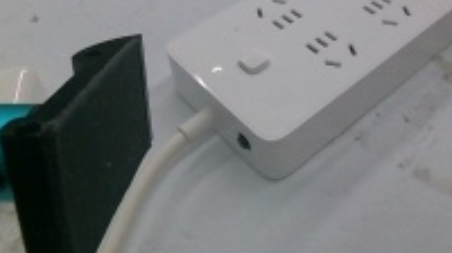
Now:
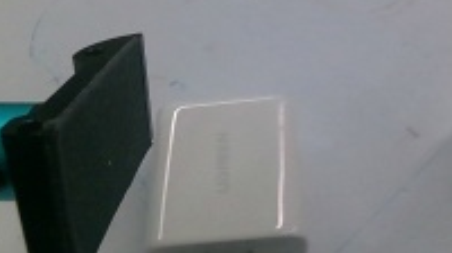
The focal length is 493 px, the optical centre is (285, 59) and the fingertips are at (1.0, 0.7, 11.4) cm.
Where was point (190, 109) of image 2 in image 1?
out of view
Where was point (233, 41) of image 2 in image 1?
[18, 51]
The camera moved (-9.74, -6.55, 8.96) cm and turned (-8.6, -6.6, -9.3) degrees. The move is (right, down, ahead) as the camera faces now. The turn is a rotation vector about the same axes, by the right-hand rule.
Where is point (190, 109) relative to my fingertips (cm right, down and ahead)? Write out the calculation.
Same point in image 1: out of view, so can't triangulate
Estimated depth ≈ 16.3 cm
Right of the camera = (x − centre x) × depth / focal length = (190 − 285) × 16.3 / 493 = -3.1 cm
Down from the camera = (y − centre y) × depth / focal length = (109 − 59) × 16.3 / 493 = 1.7 cm
Offset = (right, down, depth) − fingertips = (-3.1, 1.7, 16.3) − (1.0, 0.7, 11.4) = (-4.1, 1.0, 4.9) cm
Between the fingers? no
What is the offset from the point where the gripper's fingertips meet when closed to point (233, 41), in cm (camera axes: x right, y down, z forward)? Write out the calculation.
Same point in image 1: (18, 51)
Lens distortion: small
Without the rotation = (18, 51) rotated by (8.6, 6.6, 9.3) degrees = (93, -59)
Shift in x = 93 − 233 = -140 px
Pixels from centre = 93 − 285 = -192 px
Depth = (focal length × move right − pixels from centre × move ahead) / shift = (493 × (-9.74) − (-192) × 8.96) / (-140) = (-4801.82 − (-1720.32)) / (-140) = -3081.5 / (-140) = 22.0 cm
Right of the camera = (x − centre x) × depth / focal length = (233 − 285) × 22.0 / 493 = -2.3 cm
Down from the camera = (y − centre y) × depth / focal length = (41 − 59) × 22.0 / 493 = -0.8 cm
Offset = (right, down, depth) − fingertips = (-2.3, -0.8, 22.0) − (1.0, 0.7, 11.4) = (-3.3, -1.5, 10.6) cm
Between the fingers? no
